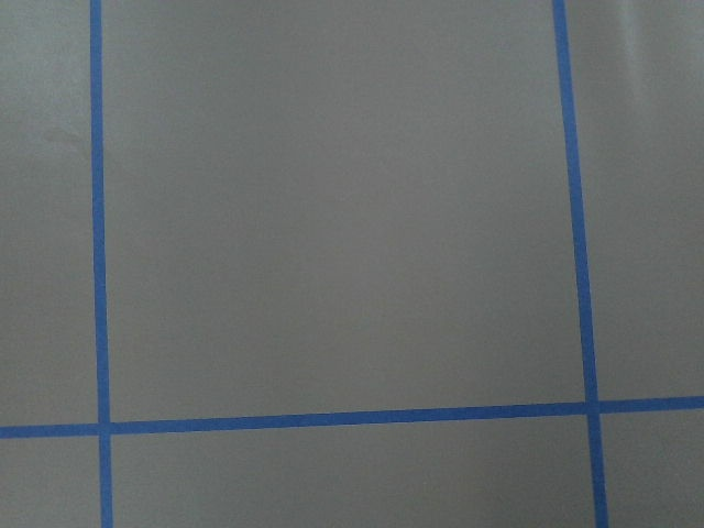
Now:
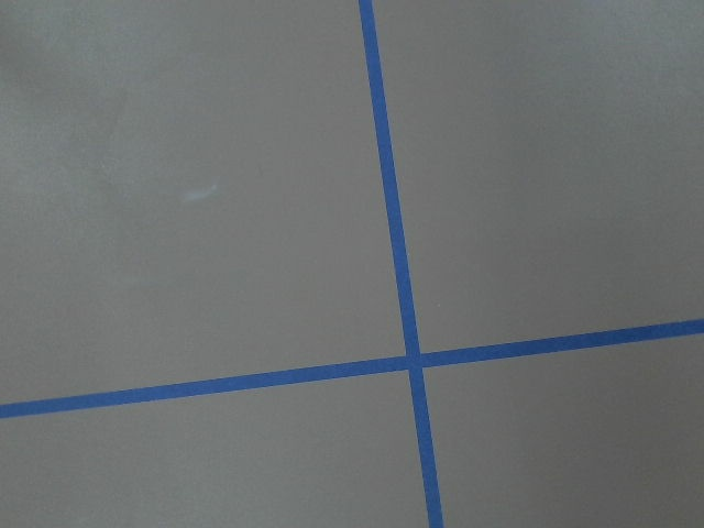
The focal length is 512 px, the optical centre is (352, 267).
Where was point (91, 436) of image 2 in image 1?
out of view
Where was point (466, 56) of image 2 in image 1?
[177, 167]
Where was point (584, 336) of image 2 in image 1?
[248, 418]
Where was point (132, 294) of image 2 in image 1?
out of view
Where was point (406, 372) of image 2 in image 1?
[97, 437]
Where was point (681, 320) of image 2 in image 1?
[329, 412]
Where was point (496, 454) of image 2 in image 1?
[165, 513]
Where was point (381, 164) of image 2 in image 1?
[95, 256]
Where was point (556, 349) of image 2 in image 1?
[223, 427]
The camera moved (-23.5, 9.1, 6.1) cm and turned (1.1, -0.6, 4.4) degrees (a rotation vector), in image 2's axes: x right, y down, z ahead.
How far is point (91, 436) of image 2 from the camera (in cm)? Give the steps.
In image 1: out of view, so can't triangulate
Estimated depth: about 37.4 cm
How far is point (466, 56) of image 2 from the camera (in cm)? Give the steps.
In image 1: (177, 167)
Lens distortion: small
Corrected for the turn = (177, 167) rotated by (-1.1, 0.6, -4.4) degrees = (177, 191)
Disparity in x = 177 - 466 = -289 px
Pixels from centre = 177 - 352 = -175 px
Depth = (focal length * move right - pixels from centre * move ahead) / disparity = (512 * (-23.5) - (-175) * 6.1) / (-289) = (-12032 - (-1067.5)) / (-289) = -10964.5 / (-289) = 37.9 cm
